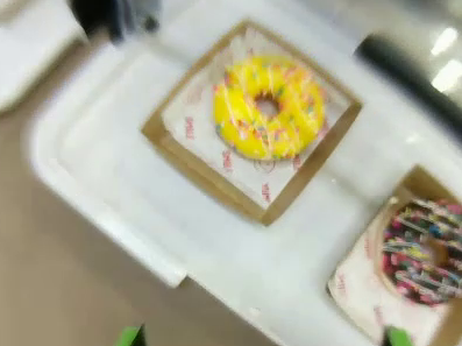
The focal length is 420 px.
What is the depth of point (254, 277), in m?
0.341
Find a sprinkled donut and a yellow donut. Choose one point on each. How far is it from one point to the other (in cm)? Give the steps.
Sprinkled donut: pixel (431, 255), depth: about 32.1 cm
Yellow donut: pixel (260, 135), depth: about 32.3 cm
Gap across the image: about 17.0 cm
Depth gap = 32.3 - 32.1 = 0.2 cm
Distance = sqrt(gap across the image^2 + depth gap^2) = sqrt(17.0^2 + 0.2^2) = 17.0 cm
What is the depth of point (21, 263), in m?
0.326
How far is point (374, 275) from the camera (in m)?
0.343
